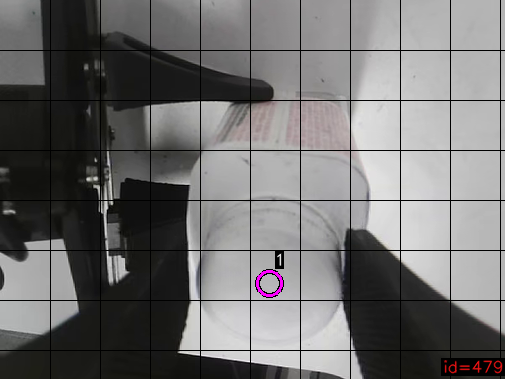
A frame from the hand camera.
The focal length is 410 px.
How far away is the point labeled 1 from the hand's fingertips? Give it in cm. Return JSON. {"result_cm": 1.7}
